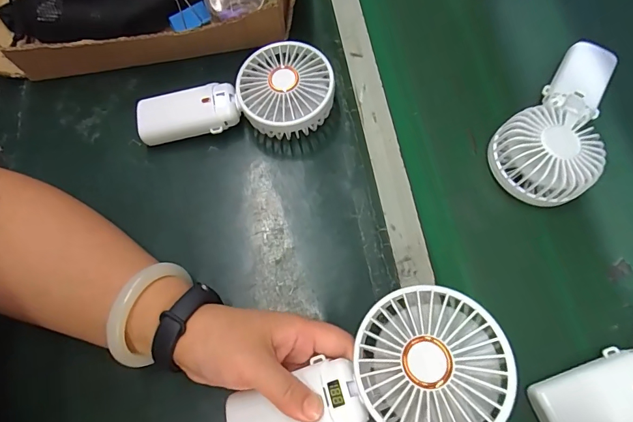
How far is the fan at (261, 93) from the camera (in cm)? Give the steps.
Edges: (137, 103), (334, 92)
True size ≈ 18.8 cm
Apparent size = √((334 − 137)² + (103 − 92)²) = 197 px
Focal length ≈ 400 px
Distance from the camera = focal length × true size / apparent size = 400 × 18.8 / 197 = 38.2 cm
